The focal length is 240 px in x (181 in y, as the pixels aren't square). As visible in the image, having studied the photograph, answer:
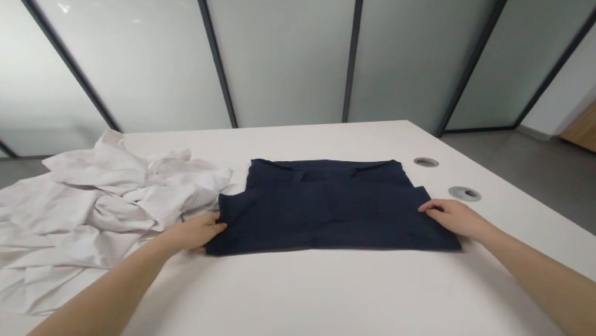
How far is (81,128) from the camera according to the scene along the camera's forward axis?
2.037 meters

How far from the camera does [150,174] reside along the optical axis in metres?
0.501

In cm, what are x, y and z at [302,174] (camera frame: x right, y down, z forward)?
(1.4, 2.1, 63.5)

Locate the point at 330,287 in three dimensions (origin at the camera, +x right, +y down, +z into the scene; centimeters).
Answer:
(4.8, 23.0, 34.6)

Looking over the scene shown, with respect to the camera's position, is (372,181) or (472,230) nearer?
(472,230)

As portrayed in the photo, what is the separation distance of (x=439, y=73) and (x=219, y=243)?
2208 millimetres

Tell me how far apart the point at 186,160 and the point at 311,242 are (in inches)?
16.46

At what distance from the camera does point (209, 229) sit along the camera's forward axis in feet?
1.310

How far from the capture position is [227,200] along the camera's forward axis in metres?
0.542

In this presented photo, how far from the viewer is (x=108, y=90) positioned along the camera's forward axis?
1.970 meters

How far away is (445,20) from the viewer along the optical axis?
1.563 metres

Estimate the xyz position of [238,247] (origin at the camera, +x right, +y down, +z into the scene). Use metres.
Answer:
(-0.108, 0.189, 0.431)

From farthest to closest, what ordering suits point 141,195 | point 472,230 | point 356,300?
point 141,195 > point 472,230 > point 356,300

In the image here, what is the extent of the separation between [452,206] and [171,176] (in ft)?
1.873

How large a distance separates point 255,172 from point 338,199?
25.5 centimetres

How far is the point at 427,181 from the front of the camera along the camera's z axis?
613 millimetres

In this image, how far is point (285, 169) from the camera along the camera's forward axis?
2.179ft

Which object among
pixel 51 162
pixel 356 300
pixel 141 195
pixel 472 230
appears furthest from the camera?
pixel 51 162

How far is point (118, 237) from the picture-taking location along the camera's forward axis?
16.94 inches

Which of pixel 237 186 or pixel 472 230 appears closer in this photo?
pixel 472 230

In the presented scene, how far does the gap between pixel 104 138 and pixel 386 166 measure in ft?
2.259

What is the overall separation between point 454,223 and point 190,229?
1.437ft

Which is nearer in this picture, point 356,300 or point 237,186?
point 356,300
